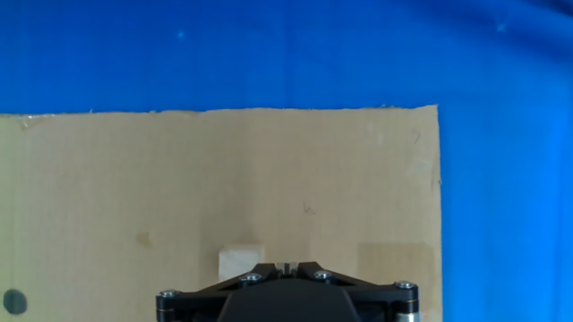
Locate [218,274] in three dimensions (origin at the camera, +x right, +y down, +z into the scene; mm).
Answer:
(-59, 87, 329)

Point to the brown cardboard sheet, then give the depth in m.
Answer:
[179, 179], 0.335 m

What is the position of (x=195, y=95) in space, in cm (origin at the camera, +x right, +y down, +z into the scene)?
(-7.9, -6.0, 34.0)

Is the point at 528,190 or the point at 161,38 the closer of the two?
the point at 528,190

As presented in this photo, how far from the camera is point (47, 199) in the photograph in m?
0.34

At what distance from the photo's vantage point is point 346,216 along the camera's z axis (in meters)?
0.33

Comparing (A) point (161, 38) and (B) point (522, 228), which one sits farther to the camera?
(A) point (161, 38)

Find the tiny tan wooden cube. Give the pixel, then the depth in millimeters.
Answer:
(239, 262), 295 millimeters

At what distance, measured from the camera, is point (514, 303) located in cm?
31.9

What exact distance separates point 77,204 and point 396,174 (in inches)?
10.42

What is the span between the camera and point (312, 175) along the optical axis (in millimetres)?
329

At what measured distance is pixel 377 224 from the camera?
324 mm

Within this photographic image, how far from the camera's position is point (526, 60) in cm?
32.3

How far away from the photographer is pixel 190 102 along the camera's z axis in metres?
0.34

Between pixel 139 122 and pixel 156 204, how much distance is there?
2.79 inches

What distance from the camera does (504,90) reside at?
1.062 feet

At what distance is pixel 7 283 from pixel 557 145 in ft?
1.52

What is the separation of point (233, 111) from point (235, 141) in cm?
2.6
